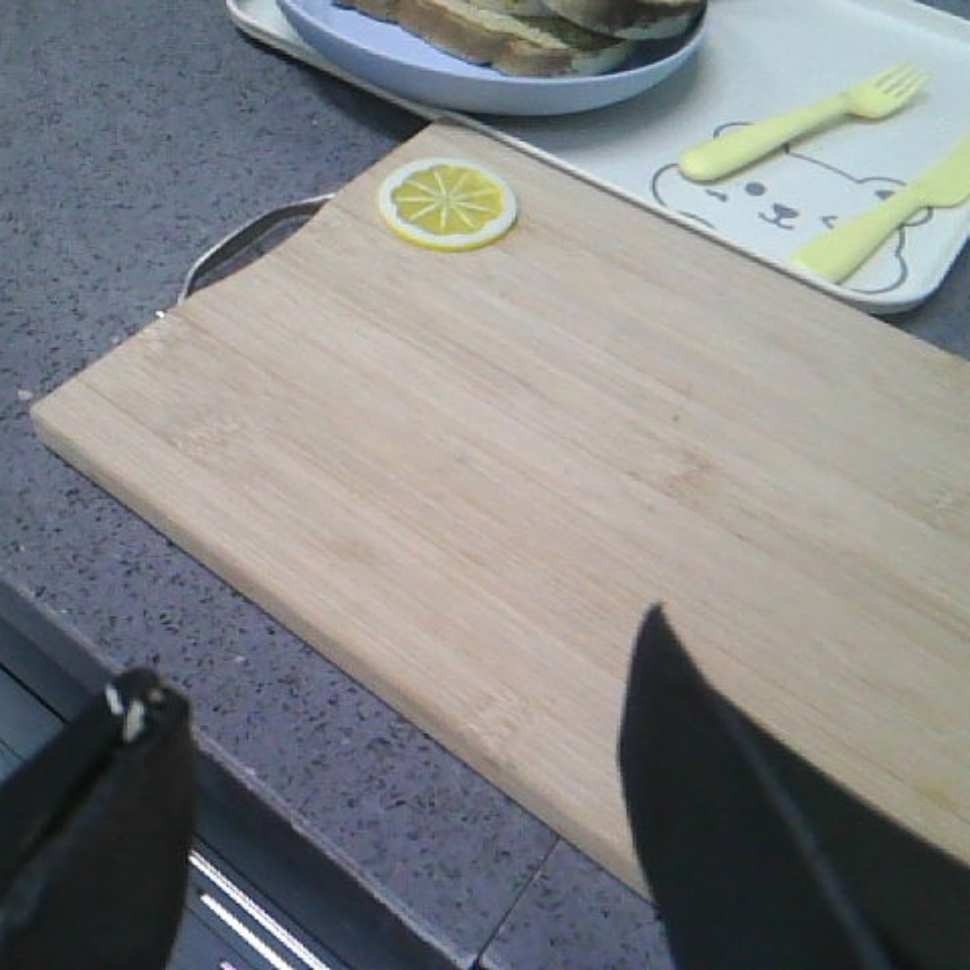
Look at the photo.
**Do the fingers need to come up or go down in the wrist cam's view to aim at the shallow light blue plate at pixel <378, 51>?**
up

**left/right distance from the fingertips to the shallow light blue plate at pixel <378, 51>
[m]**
left 0.006

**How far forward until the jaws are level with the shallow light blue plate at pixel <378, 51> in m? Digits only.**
0.379

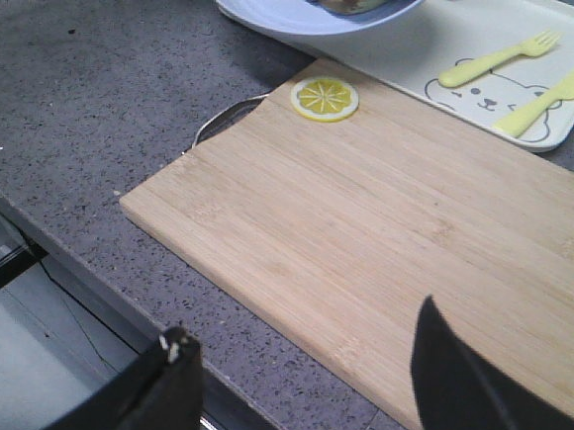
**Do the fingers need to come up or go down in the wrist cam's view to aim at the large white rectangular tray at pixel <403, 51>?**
up

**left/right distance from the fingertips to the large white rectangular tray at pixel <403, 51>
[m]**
right 0.104

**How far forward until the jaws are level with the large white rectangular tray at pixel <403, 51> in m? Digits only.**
0.427

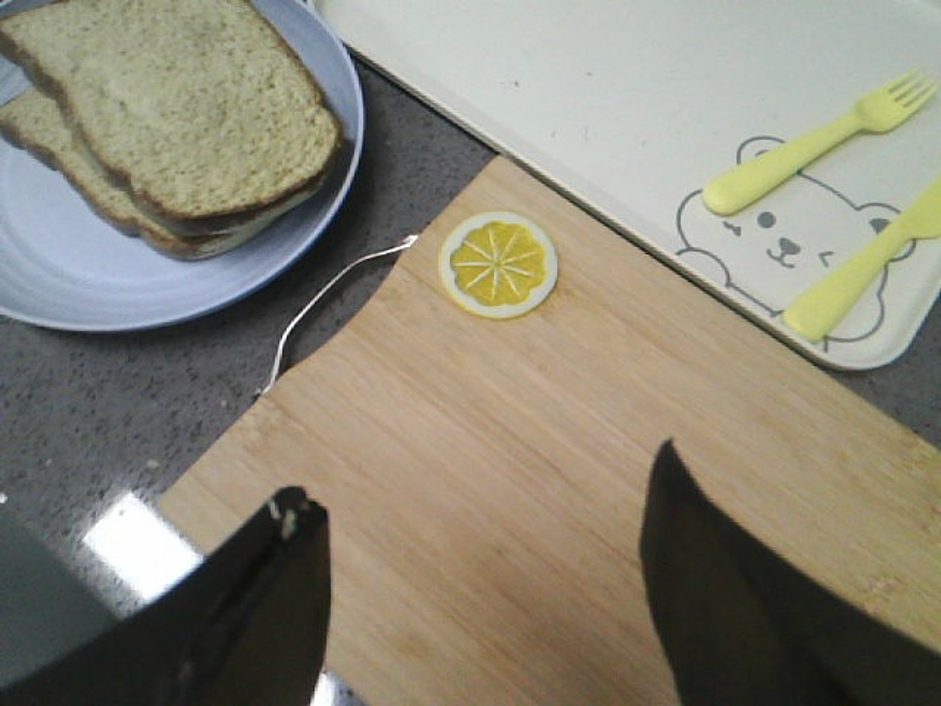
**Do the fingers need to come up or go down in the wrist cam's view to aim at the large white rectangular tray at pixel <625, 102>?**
up

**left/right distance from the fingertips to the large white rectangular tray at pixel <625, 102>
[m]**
right 0.085

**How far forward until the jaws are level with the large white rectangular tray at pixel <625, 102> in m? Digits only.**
0.337

